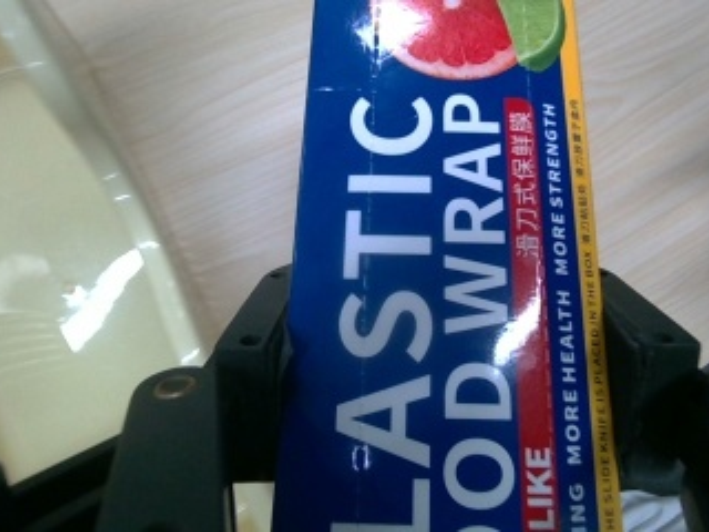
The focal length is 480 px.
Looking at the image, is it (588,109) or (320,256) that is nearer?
(320,256)

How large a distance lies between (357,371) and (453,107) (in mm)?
59

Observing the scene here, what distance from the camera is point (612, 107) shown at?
15.26 inches

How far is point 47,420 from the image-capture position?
31.5cm

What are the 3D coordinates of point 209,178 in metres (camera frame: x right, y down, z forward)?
(-0.098, -0.060, 0.335)

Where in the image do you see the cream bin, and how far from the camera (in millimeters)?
(40, 275), 320 millimeters

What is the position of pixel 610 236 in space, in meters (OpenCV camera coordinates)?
(0.212, -0.025, 0.384)

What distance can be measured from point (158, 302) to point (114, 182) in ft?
0.265

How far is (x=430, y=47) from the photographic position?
10.8 cm

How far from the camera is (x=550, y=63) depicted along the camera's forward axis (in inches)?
4.07

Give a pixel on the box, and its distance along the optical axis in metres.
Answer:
[439, 275], 0.090 metres

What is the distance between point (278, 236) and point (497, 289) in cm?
26.9

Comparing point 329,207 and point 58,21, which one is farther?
point 58,21

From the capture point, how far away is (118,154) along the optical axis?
0.304 meters

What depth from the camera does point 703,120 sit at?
15.74 inches

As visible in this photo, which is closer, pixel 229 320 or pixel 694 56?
pixel 229 320

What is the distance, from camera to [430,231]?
0.092 meters

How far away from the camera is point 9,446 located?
0.307 m

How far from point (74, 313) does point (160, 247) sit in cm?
7.1
